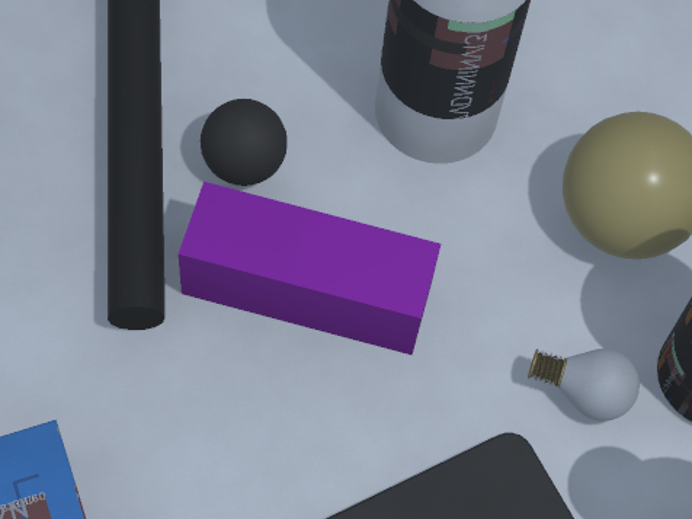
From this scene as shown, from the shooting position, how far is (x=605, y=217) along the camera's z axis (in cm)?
68.9

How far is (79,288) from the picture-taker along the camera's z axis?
71.1 centimetres

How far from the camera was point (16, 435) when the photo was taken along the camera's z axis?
639 mm

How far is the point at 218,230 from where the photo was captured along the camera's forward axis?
2.240 feet

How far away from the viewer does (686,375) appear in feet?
2.195

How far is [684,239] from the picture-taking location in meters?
0.701

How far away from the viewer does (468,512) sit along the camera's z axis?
0.666m
